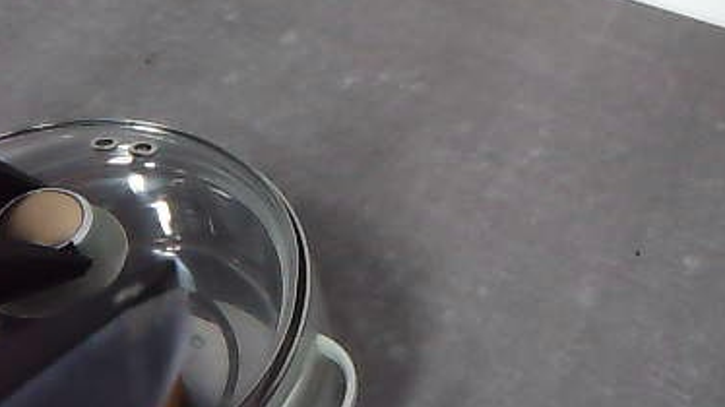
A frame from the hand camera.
The gripper backs away from the pot at (268,382) by moving to the right.
Toward the lid at (187,202), the pot at (268,382) needs a camera-frame move of 7.6 cm to the left, 8.0 cm up and 10.0 cm forward.
